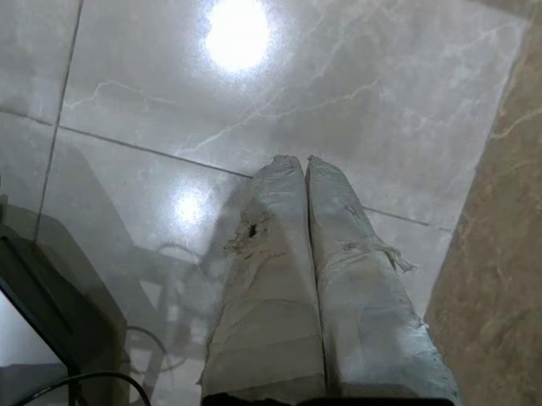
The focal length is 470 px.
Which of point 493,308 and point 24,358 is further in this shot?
point 493,308

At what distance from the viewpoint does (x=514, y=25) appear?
62.5 cm

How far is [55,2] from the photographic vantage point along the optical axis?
0.569m

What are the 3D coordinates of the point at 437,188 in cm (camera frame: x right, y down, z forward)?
(23.1, -2.0, 66.5)

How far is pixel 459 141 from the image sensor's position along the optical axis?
0.652 meters

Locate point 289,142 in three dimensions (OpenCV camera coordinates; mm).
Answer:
(23, -81, 631)

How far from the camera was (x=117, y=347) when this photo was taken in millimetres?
682

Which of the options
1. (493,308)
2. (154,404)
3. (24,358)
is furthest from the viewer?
(154,404)

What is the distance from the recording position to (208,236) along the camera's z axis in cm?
65.1

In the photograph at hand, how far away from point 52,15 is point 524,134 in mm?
596

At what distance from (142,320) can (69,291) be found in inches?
6.26

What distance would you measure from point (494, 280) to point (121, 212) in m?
0.482

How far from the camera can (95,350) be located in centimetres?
53.8

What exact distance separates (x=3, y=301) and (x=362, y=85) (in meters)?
0.480

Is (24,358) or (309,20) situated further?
(309,20)

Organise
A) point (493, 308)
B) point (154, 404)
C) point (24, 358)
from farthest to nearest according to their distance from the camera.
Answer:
point (154, 404), point (493, 308), point (24, 358)

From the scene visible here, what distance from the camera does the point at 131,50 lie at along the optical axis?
587 millimetres

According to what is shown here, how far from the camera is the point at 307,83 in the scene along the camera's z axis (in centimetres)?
61.6

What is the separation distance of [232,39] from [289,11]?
0.261 feet

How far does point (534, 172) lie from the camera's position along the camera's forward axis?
0.545 meters

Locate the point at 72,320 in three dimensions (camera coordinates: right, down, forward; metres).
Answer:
(-0.215, 0.126, 0.505)

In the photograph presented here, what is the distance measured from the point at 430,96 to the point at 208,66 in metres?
0.296
